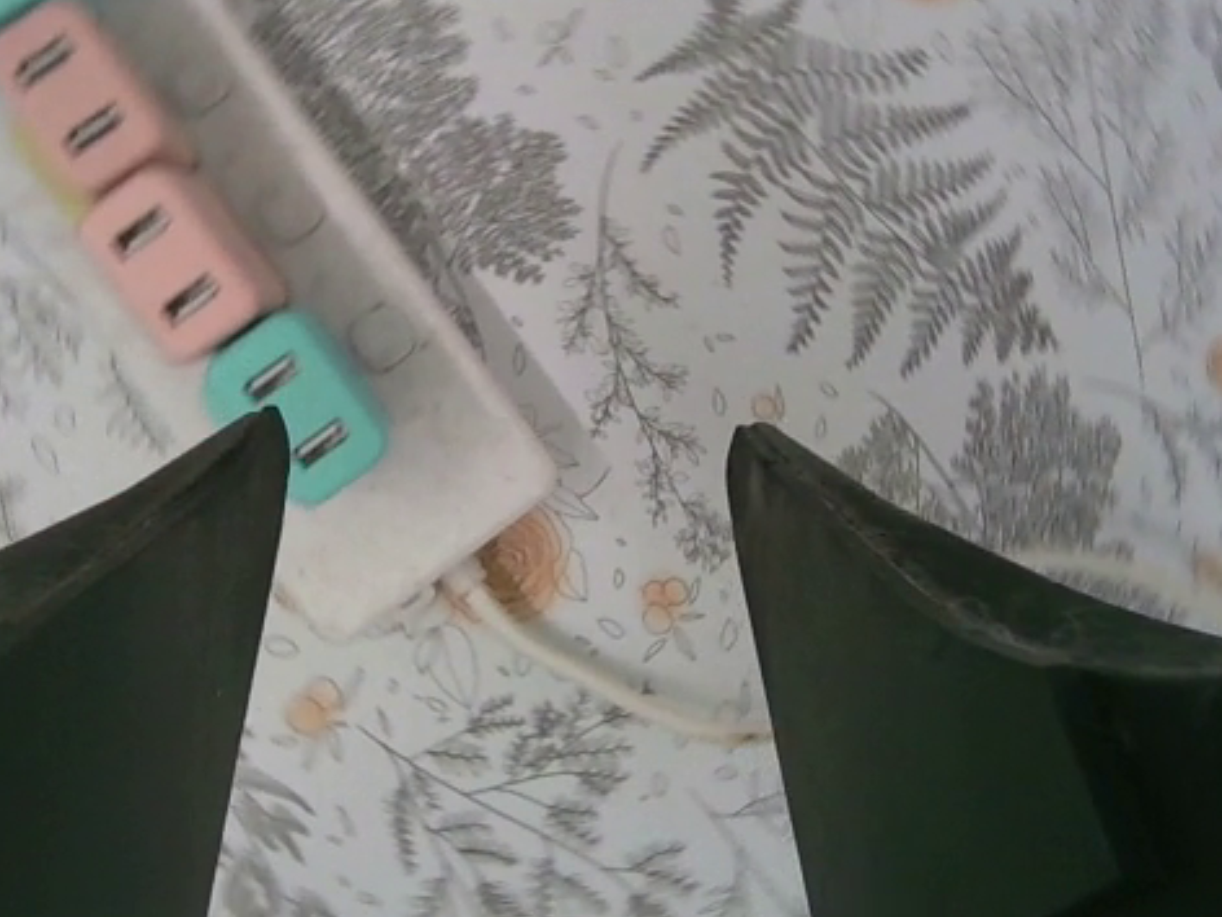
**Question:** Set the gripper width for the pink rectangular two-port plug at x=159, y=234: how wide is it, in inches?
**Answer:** 1.6 inches

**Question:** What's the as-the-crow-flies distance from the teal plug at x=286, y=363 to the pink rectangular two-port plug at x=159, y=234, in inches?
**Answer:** 1.5 inches

